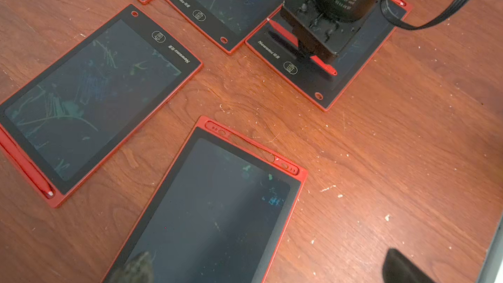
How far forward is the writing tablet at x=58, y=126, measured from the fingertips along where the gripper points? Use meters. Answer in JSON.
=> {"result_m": 0.178}
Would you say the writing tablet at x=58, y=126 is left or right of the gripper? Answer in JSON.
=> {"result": "left"}
